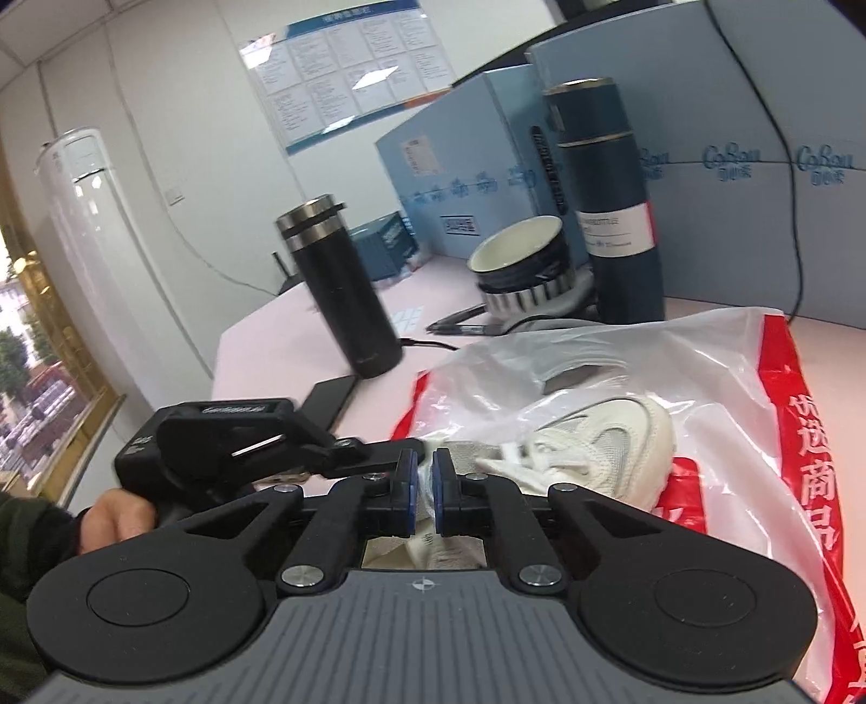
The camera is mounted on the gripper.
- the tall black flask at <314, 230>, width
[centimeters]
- 6.4 centimeters.
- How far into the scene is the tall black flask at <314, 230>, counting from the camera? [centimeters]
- 39.8 centimeters.
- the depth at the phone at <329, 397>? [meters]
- 0.458 meters.
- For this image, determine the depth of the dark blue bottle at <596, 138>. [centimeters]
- 25.1 centimeters.
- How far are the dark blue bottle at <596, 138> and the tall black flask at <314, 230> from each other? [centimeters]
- 28.7 centimeters.
